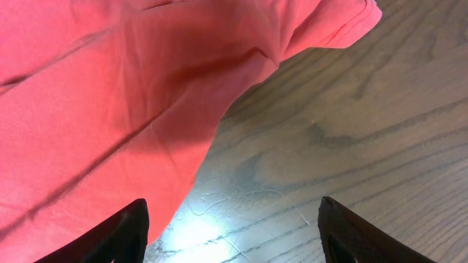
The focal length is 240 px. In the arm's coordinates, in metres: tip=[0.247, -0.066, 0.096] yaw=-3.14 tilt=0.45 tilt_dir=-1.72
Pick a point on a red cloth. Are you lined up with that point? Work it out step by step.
Red cloth: pixel (127, 72)
Going straight down, the gripper lands at: (222, 172)
Error right in the picture ≈ -0.079 m
Error up in the picture ≈ 0.083 m
Picture right, in the arm's axes = (cos(yaw), sin(yaw)) = (cos(-3.14), sin(-3.14)) = (-1.000, -0.002)
Picture up, in the arm's axes = (-sin(yaw), cos(yaw)) = (0.002, -1.000)
Move = error right * picture right + error up * picture up = -0.079 * (-1.000, -0.002) + 0.083 * (0.002, -1.000) = (0.079, -0.083) m
Goal = tip + move = (0.247, -0.066) + (0.079, -0.083) = (0.326, -0.149) m
Distance to move = sqrt(0.079^2 + (-0.083)^2) = 0.115 m
Lined up (within 0.02 m)? 0.115 >= 0.02, so no
